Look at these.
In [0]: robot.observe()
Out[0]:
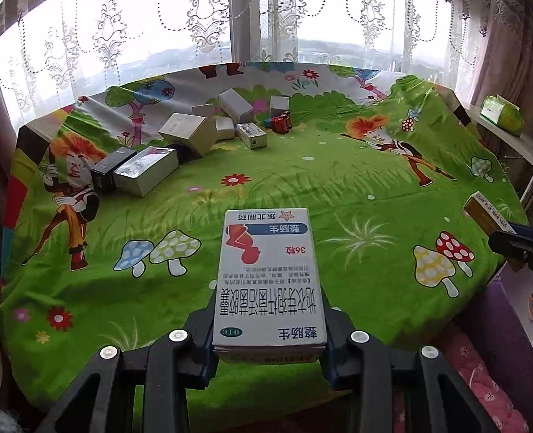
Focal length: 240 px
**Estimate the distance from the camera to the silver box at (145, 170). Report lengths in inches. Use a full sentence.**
Seen from the camera, the silver box at (145, 170) lies at a depth of 12.3 in.

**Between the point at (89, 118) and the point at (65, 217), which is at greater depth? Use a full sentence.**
Depth comparison of the point at (89, 118) and the point at (65, 217): the farther is the point at (89, 118).

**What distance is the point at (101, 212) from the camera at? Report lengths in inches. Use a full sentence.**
From the lens, the point at (101, 212) is about 11.8 in away.

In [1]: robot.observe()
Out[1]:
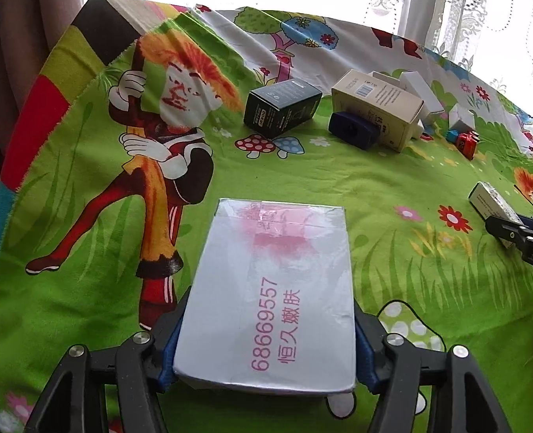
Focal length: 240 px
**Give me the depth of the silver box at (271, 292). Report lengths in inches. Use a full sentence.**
The range from the camera to the silver box at (271, 292) is 3.5 in.

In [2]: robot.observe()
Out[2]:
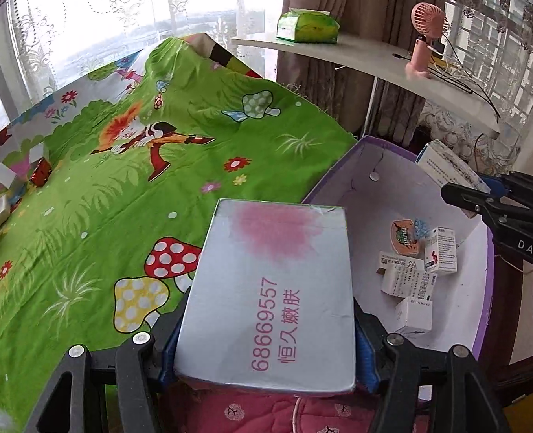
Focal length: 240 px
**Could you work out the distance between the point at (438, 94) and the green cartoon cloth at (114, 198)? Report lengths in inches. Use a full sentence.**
The segment joining the point at (438, 94) and the green cartoon cloth at (114, 198) has a length of 21.7 in.

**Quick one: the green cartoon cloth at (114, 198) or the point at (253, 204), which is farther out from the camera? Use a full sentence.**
Of the point at (253, 204) and the green cartoon cloth at (114, 198), the one sitting further away is the green cartoon cloth at (114, 198).

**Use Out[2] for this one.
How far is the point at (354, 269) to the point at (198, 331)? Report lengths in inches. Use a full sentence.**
Measured point to point, the point at (354, 269) and the point at (198, 331) are 11.4 in apart.

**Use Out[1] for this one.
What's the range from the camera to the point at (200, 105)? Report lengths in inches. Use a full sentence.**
The distance from the camera to the point at (200, 105) is 7.8 in.

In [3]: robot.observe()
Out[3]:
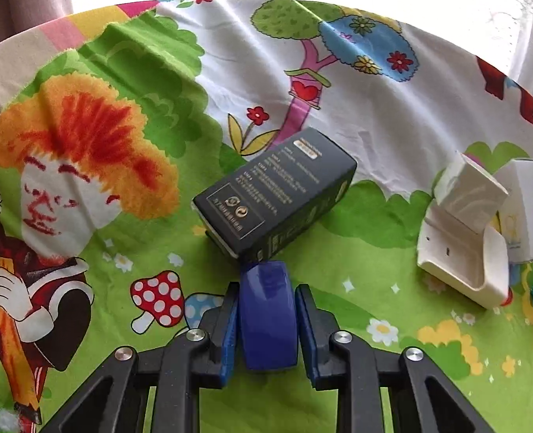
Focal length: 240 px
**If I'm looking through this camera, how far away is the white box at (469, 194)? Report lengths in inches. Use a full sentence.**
The white box at (469, 194) has a depth from the camera of 4.8 in.

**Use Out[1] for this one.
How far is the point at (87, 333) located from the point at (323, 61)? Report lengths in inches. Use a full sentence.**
The actual distance between the point at (87, 333) and the point at (323, 61) is close to 16.1 in.

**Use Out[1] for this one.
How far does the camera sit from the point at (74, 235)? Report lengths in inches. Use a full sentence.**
Relative to the camera, the point at (74, 235) sits at a depth of 4.1 in.

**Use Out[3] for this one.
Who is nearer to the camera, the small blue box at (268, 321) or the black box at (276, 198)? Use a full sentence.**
Of the small blue box at (268, 321) and the black box at (276, 198), the lower depth value goes to the small blue box.

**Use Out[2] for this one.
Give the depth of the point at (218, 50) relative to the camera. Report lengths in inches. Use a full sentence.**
The depth of the point at (218, 50) is 14.2 in.

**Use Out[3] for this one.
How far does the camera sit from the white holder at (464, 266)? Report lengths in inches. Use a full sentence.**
Measured from the camera, the white holder at (464, 266) is 5.1 in away.

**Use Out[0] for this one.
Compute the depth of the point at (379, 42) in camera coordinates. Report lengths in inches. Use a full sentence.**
Seen from the camera, the point at (379, 42) lies at a depth of 21.6 in.

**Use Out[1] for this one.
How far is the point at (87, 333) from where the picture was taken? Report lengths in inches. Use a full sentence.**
The depth of the point at (87, 333) is 3.2 in.

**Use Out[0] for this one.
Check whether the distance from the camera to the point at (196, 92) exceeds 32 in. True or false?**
false

